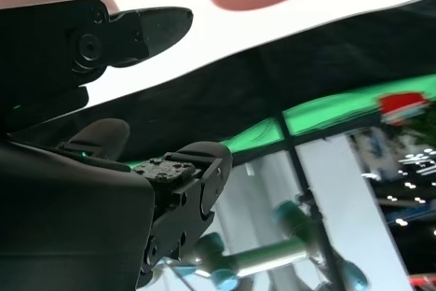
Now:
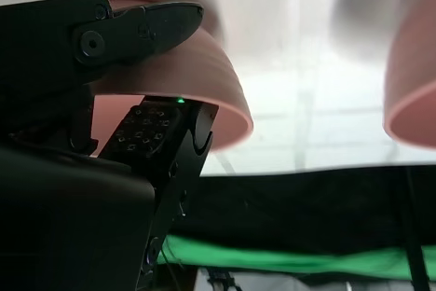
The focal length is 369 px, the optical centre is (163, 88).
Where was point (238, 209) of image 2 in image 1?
[145, 127]
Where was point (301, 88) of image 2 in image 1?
out of view
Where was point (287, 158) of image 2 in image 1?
[170, 63]
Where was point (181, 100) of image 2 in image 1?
hidden
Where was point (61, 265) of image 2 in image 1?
on the gripper
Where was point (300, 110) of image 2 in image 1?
hidden
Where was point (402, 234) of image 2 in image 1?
[270, 107]
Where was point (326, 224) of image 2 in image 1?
[216, 117]
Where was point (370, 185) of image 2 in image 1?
[241, 77]
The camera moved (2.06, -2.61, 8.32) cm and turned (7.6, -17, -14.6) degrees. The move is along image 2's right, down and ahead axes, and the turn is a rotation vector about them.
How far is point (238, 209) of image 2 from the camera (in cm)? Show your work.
Same point in image 1: (145, 127)
Lens distortion: small
Corrected for the turn = (145, 127) rotated by (-7.6, 17, 14.6) degrees = (240, 187)
Disparity in y = 187 − 209 = -22 px
Pixels from centre = 187 − 88 = 99 px
Depth = (focal length × move down − pixels from centre × move ahead) / disparity = (369 × (-2.61) − 99 × 8.32) / (-22) = (-963.09 − 823.68) / (-22) = -1786.77 / (-22) = 81.2 cm
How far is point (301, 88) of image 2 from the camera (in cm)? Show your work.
Same point in image 1: out of view, so can't triangulate
Depth ≈ 26.5 cm
